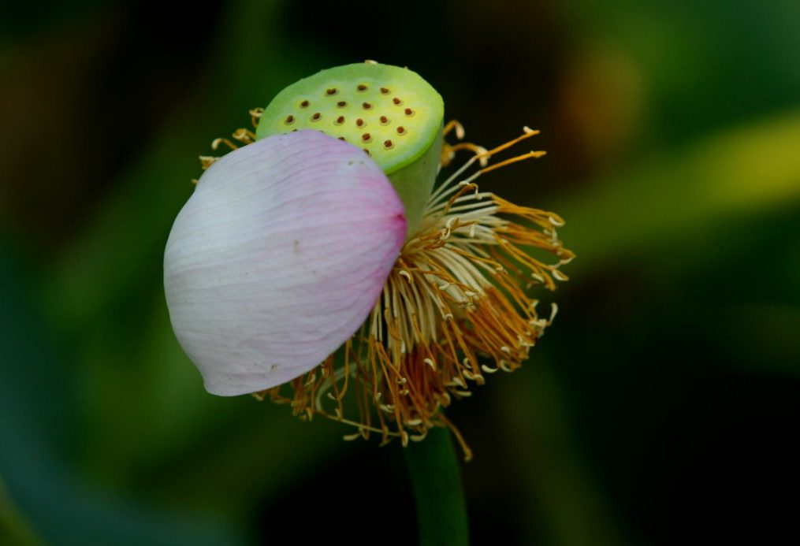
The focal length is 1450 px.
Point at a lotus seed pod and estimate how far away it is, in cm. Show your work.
Location: (371, 121)
Edges: (291, 85), (440, 154)
Size in pixels = √((440 - 291)² + (154 - 85)²) = 164 px
Physical size ≈ 3.5 cm
Distance = focal length · physical size / size in pixels = 1450 · 3.5 / 164 = 30.9 cm
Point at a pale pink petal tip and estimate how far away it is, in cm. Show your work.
Location: (279, 258)
Edges: (202, 375), (354, 147)
Size in pixels = √((354 - 202)² + (375 - 147)²) = 274 px
Physical size ≈ 5.2 cm
Distance = focal length · physical size / size in pixels = 1450 · 5.2 / 274 = 27.5 cm
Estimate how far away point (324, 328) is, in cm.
27.3
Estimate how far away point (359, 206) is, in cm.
27.5
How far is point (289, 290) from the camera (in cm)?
27.5
